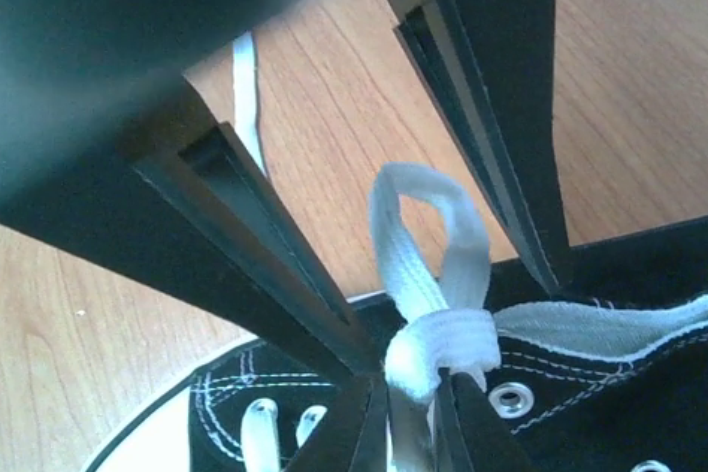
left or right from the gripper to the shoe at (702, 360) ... Right.
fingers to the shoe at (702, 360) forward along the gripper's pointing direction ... 27 millimetres.
